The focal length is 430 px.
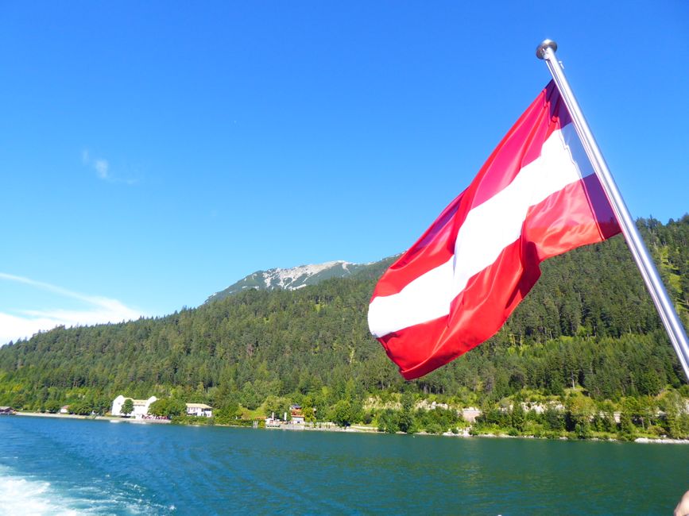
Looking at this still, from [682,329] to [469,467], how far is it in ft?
168

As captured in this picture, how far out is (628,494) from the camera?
35094mm

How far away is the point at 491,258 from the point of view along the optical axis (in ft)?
19.2

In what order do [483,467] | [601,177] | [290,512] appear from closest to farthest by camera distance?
[601,177]
[290,512]
[483,467]

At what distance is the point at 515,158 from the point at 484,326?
237 cm

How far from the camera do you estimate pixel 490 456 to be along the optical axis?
59.8 m

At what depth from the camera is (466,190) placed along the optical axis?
6523 mm

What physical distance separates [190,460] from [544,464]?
41445mm

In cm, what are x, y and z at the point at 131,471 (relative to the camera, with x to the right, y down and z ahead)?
(-1973, 1977, 3975)

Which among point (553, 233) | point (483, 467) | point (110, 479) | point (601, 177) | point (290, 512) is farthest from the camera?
point (483, 467)

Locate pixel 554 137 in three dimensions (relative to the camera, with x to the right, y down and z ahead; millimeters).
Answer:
(2683, -1540, 5488)

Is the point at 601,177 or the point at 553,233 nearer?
the point at 601,177

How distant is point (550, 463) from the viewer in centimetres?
5312

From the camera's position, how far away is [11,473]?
117ft

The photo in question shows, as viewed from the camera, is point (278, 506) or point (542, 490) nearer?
point (278, 506)

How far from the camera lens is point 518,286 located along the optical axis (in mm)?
5637

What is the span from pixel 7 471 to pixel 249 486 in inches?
823

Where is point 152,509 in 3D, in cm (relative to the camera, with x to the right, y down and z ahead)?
(-1183, 1554, 2652)

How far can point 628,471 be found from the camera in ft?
154

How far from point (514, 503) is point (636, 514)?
7.80 metres

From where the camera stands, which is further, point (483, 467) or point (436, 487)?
point (483, 467)

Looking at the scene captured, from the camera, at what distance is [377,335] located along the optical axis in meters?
7.26

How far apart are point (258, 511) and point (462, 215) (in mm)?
27011
